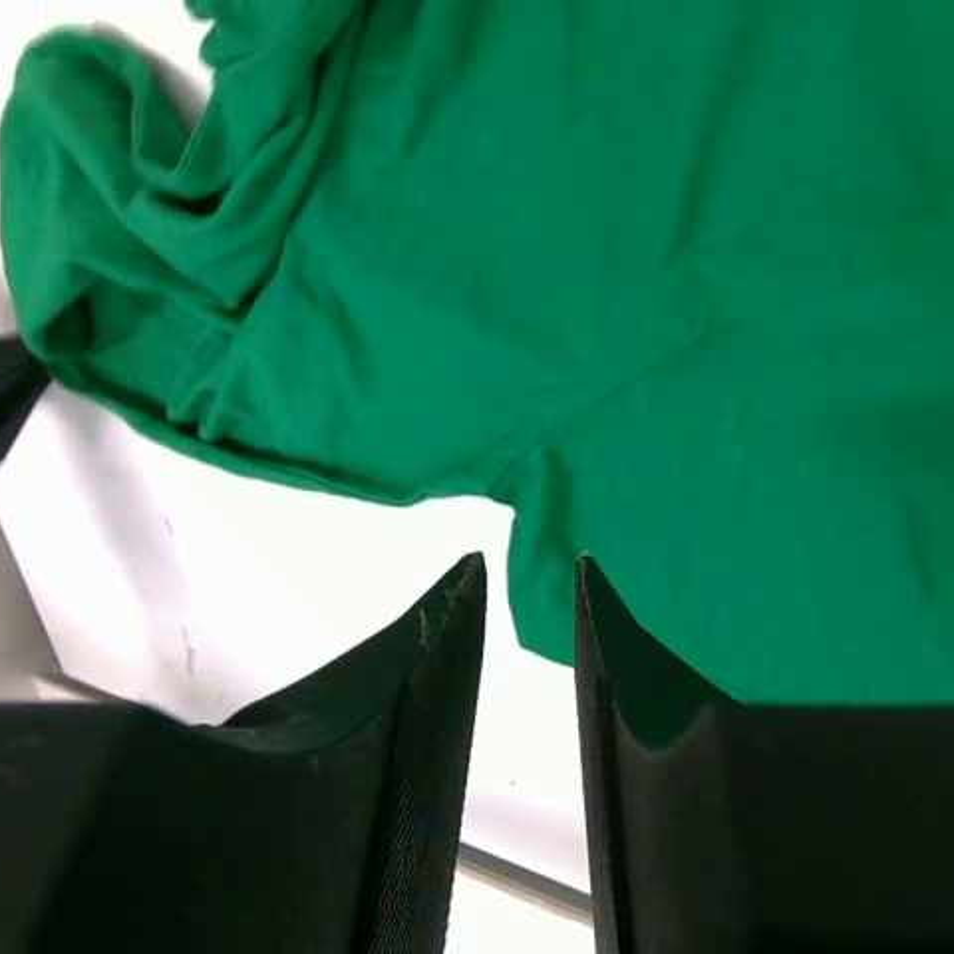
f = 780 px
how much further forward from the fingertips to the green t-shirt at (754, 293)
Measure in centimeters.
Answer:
About 9.0 cm
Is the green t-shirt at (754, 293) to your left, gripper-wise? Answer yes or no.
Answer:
No
